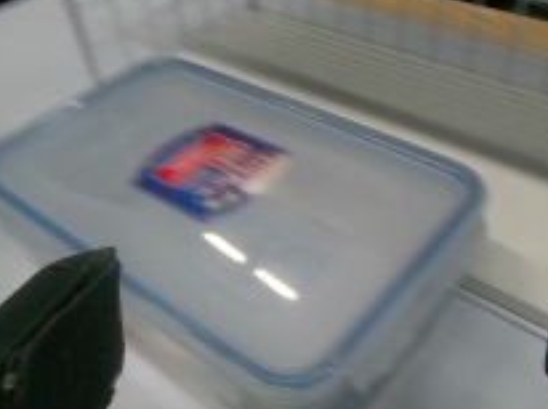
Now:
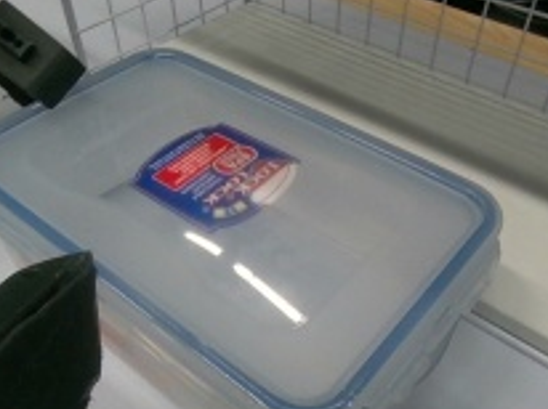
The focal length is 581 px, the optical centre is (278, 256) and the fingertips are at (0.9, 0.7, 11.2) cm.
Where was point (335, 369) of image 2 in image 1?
[321, 342]
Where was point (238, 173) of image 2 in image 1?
[231, 167]
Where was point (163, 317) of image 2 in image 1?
[160, 302]
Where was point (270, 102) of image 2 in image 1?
[265, 100]
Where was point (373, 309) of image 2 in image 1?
[358, 285]
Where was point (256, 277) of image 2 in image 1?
[248, 261]
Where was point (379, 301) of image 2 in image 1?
[363, 277]
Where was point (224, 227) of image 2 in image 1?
[218, 216]
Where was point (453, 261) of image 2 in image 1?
[439, 238]
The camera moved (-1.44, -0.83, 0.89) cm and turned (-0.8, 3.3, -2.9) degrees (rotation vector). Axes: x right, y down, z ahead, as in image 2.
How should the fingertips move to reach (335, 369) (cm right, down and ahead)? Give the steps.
Match in image 1: (321, 342)
Lens distortion: small
Without the rotation = (321, 342) rotated by (0.8, -3.3, 2.9) degrees = (283, 335)
Parallax in x = 283 - 335 = -52 px
Pixels from centre = 283 - 278 = 5 px
Depth = (focal length * move right - pixels from centre * move ahead) / parallax = (581 * (-1.44) - 5 * 0.89) / (-52) = (-836.64 - 4.45) / (-52) = -841.09 / (-52) = 16.2 cm
Right of the camera = (x - centre x) * depth / focal length = (335 - 278) * 16.2 / 581 = 1.6 cm
Down from the camera = (y - centre y) * depth / focal length = (369 - 256) * 16.2 / 581 = 3.2 cm
Offset = (right, down, depth) - fingertips = (1.6, 3.2, 16.2) - (0.9, 0.7, 11.2) = (0.7, 2.5, 5.0) cm
Is that point where the fingertips would close? no
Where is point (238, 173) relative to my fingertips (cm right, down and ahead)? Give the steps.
Match in image 1: (231, 167)
Lens distortion: small
Without the rotation = (231, 167) rotated by (0.8, -3.3, 2.9) degrees = (202, 155)
Parallax in x = 202 - 238 = -36 px
Pixels from centre = 202 - 278 = -76 px
Depth = (focal length * move right - pixels from centre * move ahead) / parallax = (581 * (-1.44) - (-76) * 0.89) / (-36) = (-836.64 - (-67.64)) / (-36) = -769 / (-36) = 21.4 cm
Right of the camera = (x - centre x) * depth / focal length = (238 - 278) * 21.4 / 581 = -1.5 cm
Down from the camera = (y - centre y) * depth / focal length = (173 - 256) * 21.4 / 581 = -3.1 cm
Offset = (right, down, depth) - fingertips = (-1.5, -3.1, 21.4) - (0.9, 0.7, 11.2) = (-2.4, -3.8, 10.2) cm
Is that point where the fingertips would close? no
